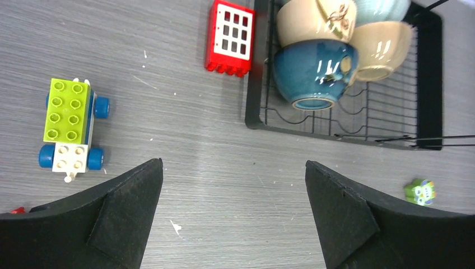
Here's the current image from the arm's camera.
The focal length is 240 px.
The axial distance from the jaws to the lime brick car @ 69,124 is 3.2in.
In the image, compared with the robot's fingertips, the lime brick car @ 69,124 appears higher.
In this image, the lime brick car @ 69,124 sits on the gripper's left.
